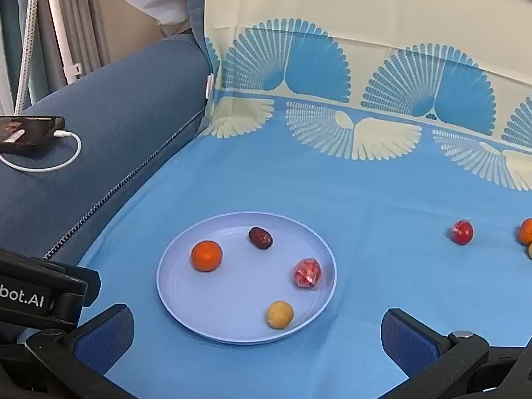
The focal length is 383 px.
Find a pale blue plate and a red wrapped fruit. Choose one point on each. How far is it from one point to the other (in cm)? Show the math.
Pale blue plate: at (205, 317), depth ≈ 38.4 cm
Red wrapped fruit: at (306, 272), depth ≈ 40.4 cm
Offset in the image plane ≈ 11.5 cm
Depth offset = 40.4 − 38.4 = 2.0 cm
Straight-line distance = √(offset in the image plane² + depth offset²) = √(11.5² + 2.0²) = 11.7 cm
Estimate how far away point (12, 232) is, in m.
0.347
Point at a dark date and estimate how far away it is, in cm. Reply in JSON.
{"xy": [260, 237], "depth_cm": 46.0}
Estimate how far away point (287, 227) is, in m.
0.475
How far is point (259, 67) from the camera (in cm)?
72.4
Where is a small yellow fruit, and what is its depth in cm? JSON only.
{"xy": [279, 314], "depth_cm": 36.5}
